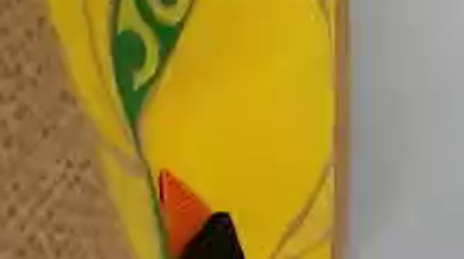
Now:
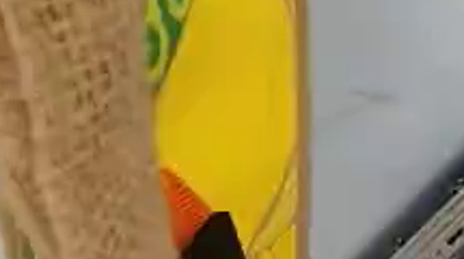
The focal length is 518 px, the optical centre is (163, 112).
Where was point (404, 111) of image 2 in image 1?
out of view
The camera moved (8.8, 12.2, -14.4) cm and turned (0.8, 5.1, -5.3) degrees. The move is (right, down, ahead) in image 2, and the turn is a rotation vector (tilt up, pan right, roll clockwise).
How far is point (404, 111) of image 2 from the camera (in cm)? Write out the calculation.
Match in image 1: out of view, so can't triangulate
Depth by eye ≈ 57.4 cm
